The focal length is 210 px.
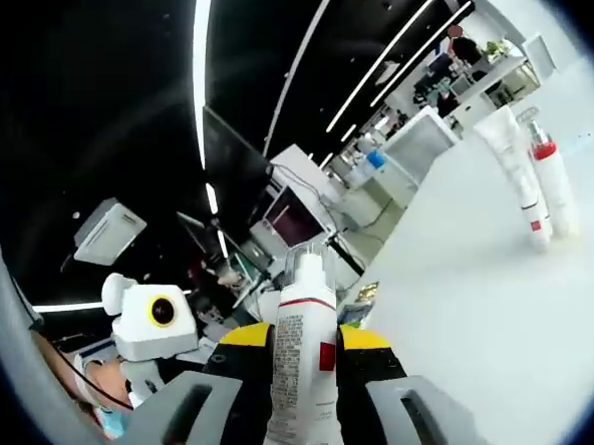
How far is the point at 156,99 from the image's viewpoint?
1504 mm

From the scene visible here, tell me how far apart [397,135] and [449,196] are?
0.634 metres

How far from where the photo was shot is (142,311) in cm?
11.8

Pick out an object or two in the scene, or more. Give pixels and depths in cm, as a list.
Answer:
- white bottle (302,354): 8.6 cm

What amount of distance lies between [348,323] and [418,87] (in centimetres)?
565.0

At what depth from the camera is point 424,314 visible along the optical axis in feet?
0.882

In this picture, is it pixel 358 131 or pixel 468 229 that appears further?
pixel 358 131

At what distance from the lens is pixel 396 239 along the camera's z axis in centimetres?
59.7

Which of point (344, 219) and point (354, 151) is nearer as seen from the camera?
point (344, 219)

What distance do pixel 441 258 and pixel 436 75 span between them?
4986mm

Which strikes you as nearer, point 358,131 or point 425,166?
point 425,166

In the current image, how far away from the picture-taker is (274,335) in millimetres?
100

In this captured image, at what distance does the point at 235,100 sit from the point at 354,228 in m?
3.236

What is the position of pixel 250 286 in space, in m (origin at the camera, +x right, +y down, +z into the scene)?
(-0.324, 0.440, 1.400)

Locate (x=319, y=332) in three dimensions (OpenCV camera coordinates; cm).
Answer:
(1.1, 5.3, 9.3)

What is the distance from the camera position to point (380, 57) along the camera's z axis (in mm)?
3445

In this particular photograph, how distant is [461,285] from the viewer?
246 millimetres

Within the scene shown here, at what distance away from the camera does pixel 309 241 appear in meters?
0.863
